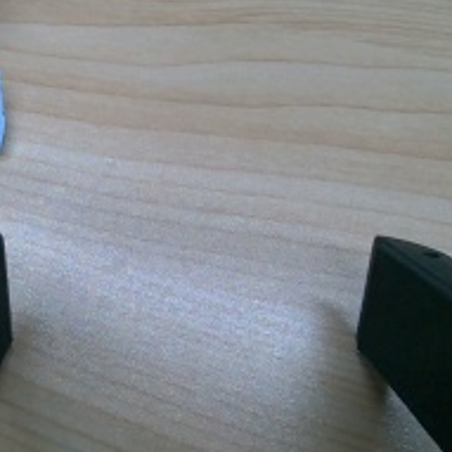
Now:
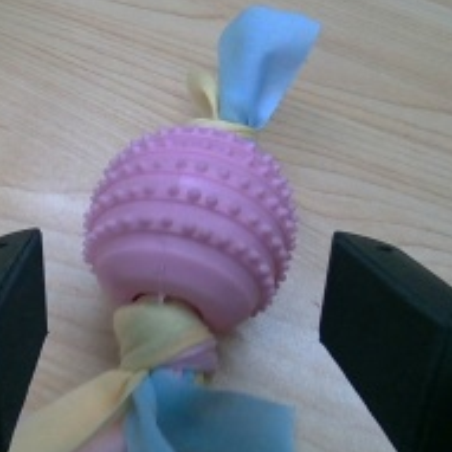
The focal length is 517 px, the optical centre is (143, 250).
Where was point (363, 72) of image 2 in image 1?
out of view
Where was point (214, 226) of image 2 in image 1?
out of view
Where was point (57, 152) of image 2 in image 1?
out of view
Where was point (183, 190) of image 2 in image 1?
out of view
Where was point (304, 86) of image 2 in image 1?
out of view
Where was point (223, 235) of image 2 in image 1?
out of view
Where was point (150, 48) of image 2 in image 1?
out of view
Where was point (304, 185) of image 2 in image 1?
out of view
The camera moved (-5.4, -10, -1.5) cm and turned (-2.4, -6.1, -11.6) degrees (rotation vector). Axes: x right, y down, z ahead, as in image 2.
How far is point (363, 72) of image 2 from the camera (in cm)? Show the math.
Match in image 1: out of view, so can't triangulate
Depth ~ 21.0 cm
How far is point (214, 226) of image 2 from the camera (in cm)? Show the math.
Match in image 1: out of view, so can't triangulate
Depth ~ 11.7 cm
